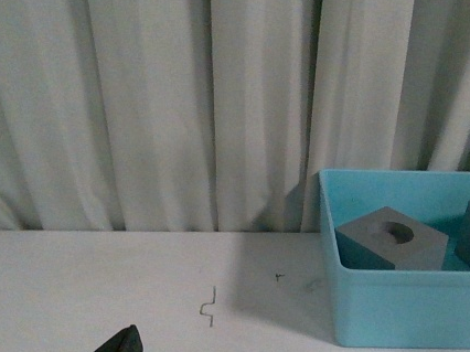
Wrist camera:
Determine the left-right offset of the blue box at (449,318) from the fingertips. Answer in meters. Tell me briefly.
Estimate: 0.166m to the right.
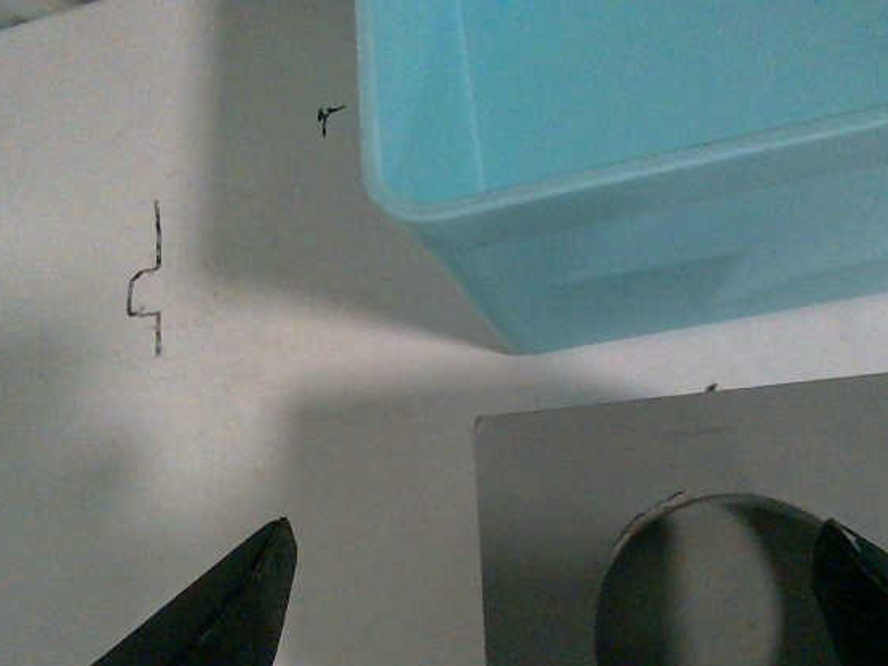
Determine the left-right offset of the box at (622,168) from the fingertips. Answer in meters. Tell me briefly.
Estimate: 0.015m to the right.
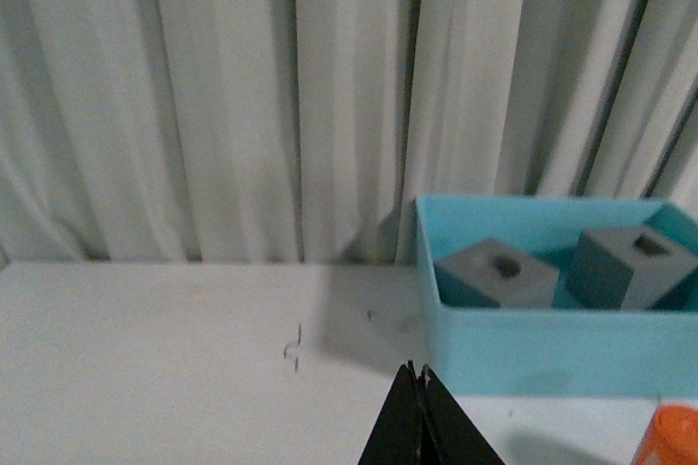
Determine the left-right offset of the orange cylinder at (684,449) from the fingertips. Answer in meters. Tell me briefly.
Estimate: 0.196m to the right.
